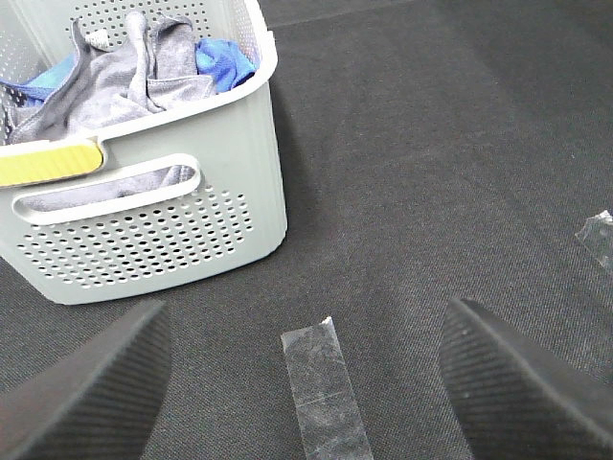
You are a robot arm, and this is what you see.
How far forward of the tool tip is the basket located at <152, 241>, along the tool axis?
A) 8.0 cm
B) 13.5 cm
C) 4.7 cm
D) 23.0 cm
D)
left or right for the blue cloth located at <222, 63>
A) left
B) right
A)
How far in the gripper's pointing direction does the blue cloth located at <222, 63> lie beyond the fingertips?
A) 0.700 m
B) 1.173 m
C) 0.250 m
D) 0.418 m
D)
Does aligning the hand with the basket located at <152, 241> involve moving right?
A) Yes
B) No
B)
